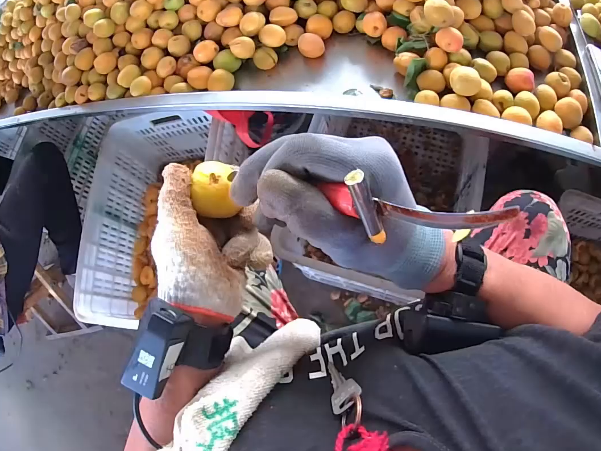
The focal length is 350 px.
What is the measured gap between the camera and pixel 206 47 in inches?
22.30

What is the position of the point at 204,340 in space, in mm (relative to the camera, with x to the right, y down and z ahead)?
(-74, 86, 249)

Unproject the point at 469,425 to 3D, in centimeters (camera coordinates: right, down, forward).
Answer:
(8.9, 10.4, 14.7)

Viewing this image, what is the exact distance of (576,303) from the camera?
218 millimetres

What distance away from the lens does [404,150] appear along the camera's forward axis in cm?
95.2

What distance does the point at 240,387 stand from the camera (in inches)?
8.38

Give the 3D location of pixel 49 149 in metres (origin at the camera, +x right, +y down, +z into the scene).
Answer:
(-0.692, -0.220, 0.765)

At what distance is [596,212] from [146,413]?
2.928 ft

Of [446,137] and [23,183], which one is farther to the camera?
[446,137]

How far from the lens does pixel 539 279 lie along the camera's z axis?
0.232m

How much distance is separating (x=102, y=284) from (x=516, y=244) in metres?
0.889

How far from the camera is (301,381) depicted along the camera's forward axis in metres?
0.243

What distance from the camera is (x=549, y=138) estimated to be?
0.407 meters

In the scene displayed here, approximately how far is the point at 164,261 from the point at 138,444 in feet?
0.575

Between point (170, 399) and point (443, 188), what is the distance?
2.672ft

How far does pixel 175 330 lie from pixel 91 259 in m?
0.715

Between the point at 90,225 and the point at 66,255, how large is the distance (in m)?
0.214

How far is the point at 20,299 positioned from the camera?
670mm

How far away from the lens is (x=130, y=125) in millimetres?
866
